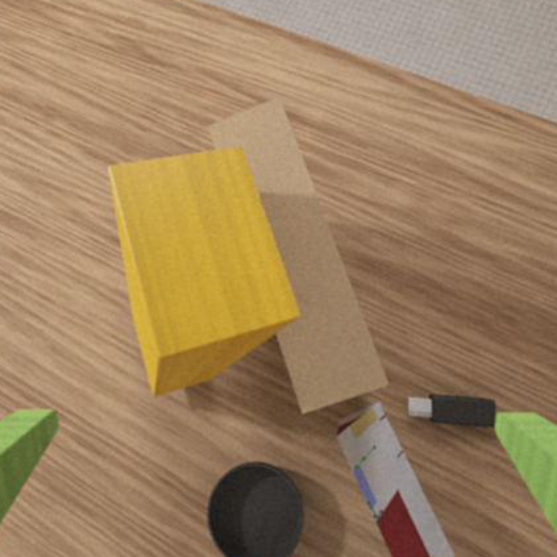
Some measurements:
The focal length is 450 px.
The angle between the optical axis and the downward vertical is 13 deg.
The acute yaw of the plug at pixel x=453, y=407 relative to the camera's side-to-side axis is 4 deg.
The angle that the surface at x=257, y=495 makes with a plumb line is 90 deg.
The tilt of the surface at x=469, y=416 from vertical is 88 deg.
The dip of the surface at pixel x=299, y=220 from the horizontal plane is 0 deg.
